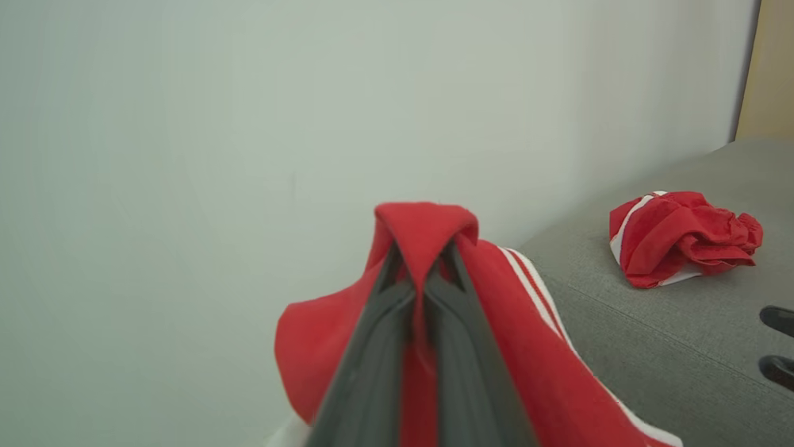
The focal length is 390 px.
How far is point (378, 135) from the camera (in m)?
0.572
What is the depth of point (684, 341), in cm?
42.4
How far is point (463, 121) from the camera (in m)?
0.653
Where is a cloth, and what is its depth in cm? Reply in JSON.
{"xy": [681, 239], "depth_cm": 44.6}
